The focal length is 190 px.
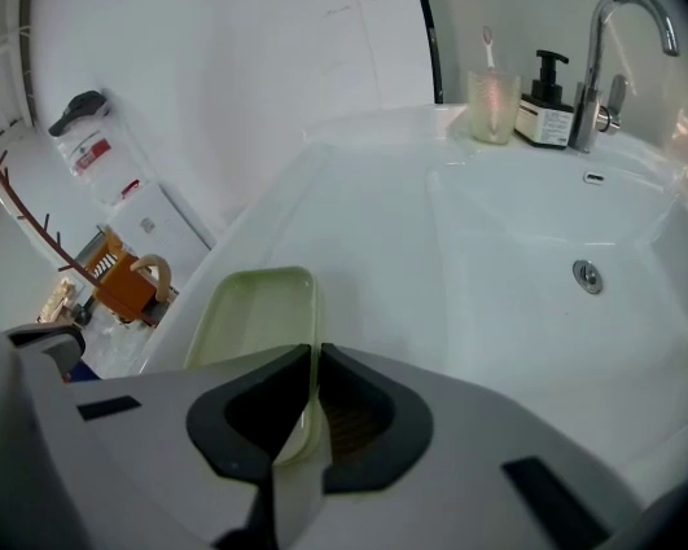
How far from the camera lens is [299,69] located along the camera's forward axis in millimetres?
235

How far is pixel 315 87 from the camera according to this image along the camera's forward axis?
26.2cm

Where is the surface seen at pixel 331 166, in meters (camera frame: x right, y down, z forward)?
(-0.018, -0.170, 0.277)

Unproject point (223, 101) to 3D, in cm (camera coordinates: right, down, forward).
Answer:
(-27.5, -40.3, 29.8)

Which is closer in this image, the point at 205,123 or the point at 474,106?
the point at 474,106

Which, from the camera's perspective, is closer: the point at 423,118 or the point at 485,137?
the point at 485,137

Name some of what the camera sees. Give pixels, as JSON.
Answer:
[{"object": "pale green tray", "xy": [246, 317]}, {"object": "tap", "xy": [595, 55]}, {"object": "white sink", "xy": [516, 247]}]

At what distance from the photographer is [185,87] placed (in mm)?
262

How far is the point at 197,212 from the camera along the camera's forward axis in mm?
701

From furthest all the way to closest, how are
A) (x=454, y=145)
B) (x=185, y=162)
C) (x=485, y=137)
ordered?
1. (x=185, y=162)
2. (x=454, y=145)
3. (x=485, y=137)

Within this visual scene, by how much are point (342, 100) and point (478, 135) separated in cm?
24.0

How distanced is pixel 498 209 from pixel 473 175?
59 millimetres

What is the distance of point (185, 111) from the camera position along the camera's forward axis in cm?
32.1

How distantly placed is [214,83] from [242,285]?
1.656 feet

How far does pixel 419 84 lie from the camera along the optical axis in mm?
226

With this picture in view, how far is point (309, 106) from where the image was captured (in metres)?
0.296

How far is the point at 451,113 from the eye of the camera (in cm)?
23.4

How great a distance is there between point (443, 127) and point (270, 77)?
34.0cm
